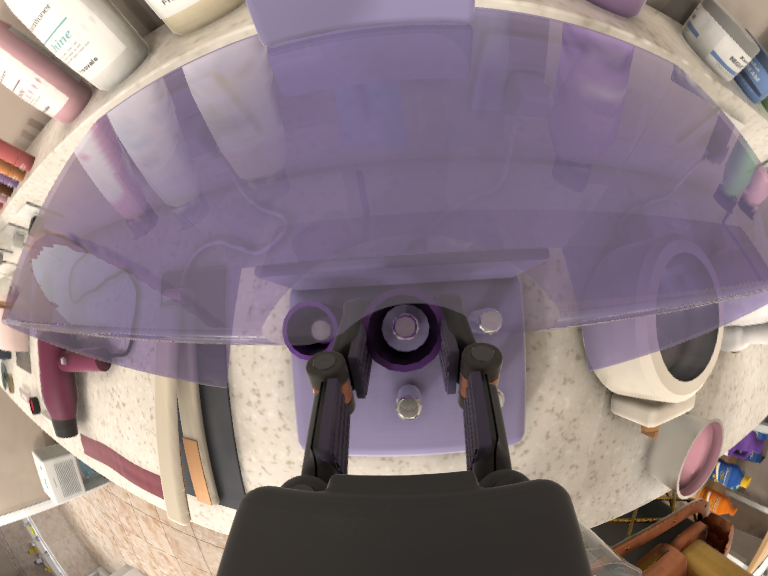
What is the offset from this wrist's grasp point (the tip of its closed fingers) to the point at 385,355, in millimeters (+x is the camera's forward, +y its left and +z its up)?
(-2, 9, -10)

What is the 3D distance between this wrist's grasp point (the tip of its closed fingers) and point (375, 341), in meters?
0.01

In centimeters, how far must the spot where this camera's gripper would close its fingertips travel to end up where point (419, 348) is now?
3.9

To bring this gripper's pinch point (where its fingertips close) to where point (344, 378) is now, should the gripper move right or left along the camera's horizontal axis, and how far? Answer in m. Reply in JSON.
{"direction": "left", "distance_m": 0.024}

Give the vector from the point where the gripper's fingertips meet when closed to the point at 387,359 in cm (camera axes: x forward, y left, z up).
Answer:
(-1.0, 0.8, -1.0)

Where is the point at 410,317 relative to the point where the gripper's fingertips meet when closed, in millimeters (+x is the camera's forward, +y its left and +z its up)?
(51, -8, 2)

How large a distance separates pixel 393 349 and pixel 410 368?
0.05 metres

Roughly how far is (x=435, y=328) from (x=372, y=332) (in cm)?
3.0

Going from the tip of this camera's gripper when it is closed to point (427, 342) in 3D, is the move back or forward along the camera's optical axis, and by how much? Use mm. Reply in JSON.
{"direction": "forward", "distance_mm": 24}

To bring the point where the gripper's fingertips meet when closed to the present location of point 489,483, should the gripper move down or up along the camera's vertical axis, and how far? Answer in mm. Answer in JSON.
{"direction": "down", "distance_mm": 25}

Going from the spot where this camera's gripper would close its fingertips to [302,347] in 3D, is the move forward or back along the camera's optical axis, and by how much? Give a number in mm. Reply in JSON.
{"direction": "forward", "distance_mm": 47}

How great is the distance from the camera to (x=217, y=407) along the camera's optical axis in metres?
0.27

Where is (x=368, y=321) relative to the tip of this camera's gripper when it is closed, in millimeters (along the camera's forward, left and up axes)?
(-11, 16, 7)

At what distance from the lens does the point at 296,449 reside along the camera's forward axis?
0.26 meters

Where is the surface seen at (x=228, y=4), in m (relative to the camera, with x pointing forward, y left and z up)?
(0.109, 0.105, 0.191)

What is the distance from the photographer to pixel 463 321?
118 mm

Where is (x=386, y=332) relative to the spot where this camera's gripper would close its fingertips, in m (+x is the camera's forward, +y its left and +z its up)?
(0.091, 0.007, -0.013)

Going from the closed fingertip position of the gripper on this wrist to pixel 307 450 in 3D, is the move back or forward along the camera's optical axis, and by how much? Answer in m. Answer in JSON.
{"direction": "back", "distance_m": 0.057}

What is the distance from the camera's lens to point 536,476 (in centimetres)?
23.5

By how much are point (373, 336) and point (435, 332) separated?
2.9 centimetres
